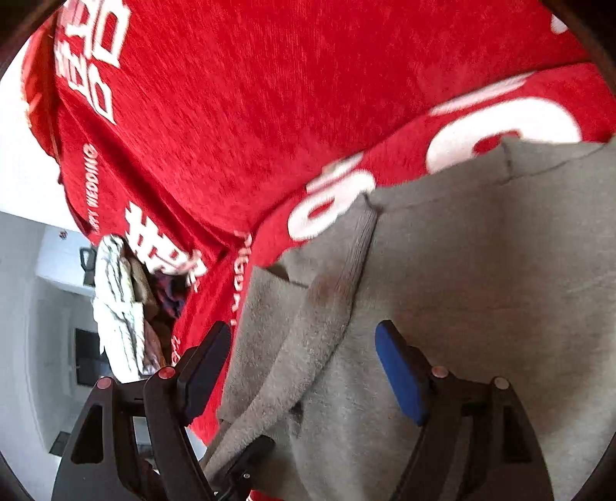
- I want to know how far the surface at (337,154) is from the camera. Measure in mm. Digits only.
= 225
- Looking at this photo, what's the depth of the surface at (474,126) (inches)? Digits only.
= 4.7
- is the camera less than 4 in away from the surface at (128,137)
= no
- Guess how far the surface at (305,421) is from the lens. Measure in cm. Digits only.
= 14.5
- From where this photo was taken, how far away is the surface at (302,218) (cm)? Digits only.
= 29.0
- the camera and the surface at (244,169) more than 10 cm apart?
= yes
